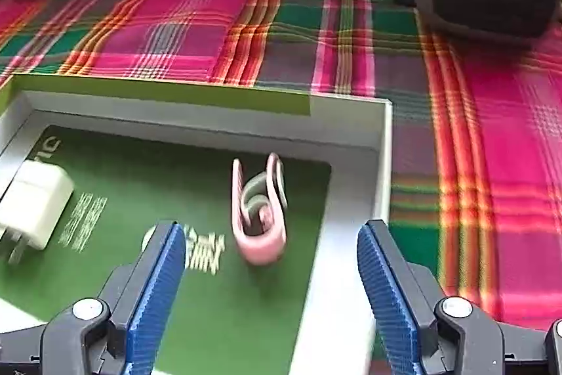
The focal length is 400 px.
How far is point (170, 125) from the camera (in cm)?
22.7
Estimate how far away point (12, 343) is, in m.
0.065
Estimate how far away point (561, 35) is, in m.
0.279
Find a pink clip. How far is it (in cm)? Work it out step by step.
Position in the image: (257, 208)
Opposite edges: (231, 209), (284, 209)
Size in the image = 284 − 231 = 53 px
True size ≈ 2.3 cm
Distance from the camera = focal length × true size / size in the image = 400 × 2.3 / 53 = 17.4 cm
